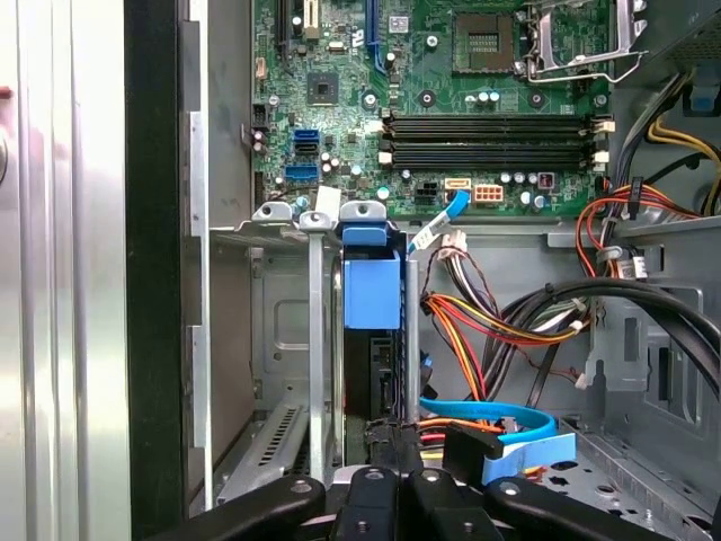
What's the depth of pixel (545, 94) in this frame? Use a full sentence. The z-distance from the camera to pixel (545, 94) is 0.31m.
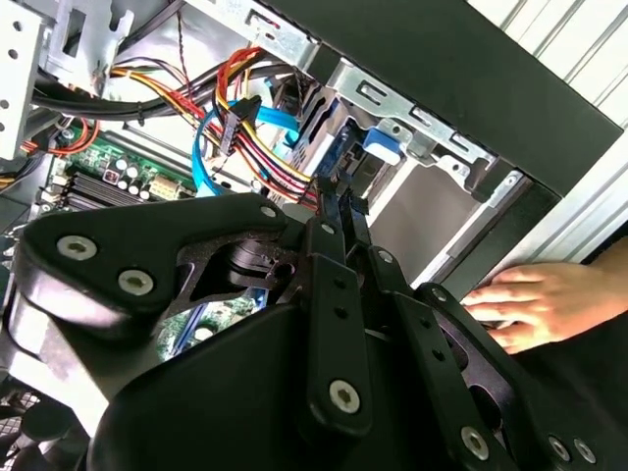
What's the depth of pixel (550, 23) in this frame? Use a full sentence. The z-distance from the camera to pixel (550, 23) is 0.30m.
